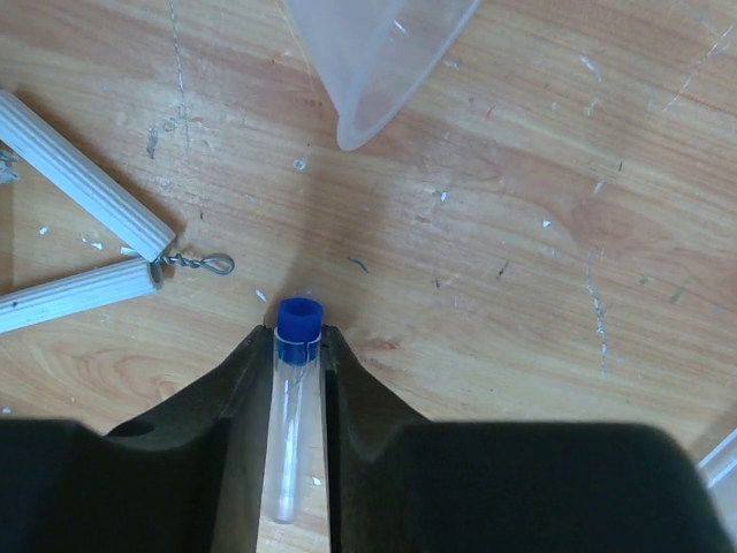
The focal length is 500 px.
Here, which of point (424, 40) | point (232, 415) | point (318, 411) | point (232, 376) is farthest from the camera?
point (318, 411)

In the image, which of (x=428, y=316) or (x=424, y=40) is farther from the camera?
(x=428, y=316)

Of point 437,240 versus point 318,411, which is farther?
point 318,411

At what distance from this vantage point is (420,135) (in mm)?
128

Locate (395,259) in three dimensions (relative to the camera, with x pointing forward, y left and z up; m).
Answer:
(0.142, -0.007, 0.005)

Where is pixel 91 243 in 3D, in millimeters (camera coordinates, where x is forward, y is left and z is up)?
(133, 79, 9)

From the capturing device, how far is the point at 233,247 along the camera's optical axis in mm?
137

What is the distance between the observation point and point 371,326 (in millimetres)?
150

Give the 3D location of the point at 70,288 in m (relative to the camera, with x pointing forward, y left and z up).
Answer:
(0.131, 0.084, -0.003)

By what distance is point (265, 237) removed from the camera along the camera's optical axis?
0.448ft

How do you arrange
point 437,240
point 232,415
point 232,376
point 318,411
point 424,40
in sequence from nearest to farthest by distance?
point 232,415
point 232,376
point 424,40
point 437,240
point 318,411

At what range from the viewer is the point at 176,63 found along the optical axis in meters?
0.117

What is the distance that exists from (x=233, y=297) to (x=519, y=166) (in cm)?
8.7

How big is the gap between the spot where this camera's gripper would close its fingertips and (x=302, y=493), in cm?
6.5

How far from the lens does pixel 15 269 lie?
0.134 m

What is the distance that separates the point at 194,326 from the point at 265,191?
0.158 ft

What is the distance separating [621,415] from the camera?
0.169 meters

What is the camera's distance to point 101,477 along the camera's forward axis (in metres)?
0.035

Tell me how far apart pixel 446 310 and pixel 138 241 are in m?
0.089

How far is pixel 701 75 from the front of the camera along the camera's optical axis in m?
0.128

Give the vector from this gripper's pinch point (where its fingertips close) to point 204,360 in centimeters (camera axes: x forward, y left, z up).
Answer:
(0.4, 3.0, -0.8)

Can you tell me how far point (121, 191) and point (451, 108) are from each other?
0.088 metres

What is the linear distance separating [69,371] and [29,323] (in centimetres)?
2.3

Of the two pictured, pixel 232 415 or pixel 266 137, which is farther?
pixel 266 137

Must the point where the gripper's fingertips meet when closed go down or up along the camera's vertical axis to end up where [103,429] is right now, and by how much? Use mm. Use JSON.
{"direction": "down", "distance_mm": 33}

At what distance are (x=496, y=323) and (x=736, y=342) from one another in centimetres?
7.3

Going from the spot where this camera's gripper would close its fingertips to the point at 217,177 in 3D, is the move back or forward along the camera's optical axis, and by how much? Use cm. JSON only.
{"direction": "back", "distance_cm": 1.9}
